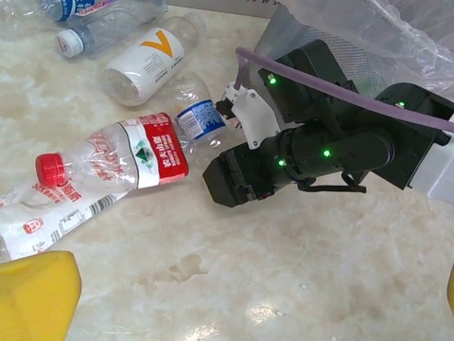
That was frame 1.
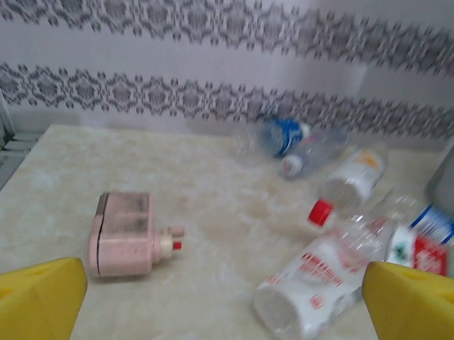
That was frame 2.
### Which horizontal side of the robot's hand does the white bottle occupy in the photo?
Right.

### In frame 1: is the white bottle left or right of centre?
Left.

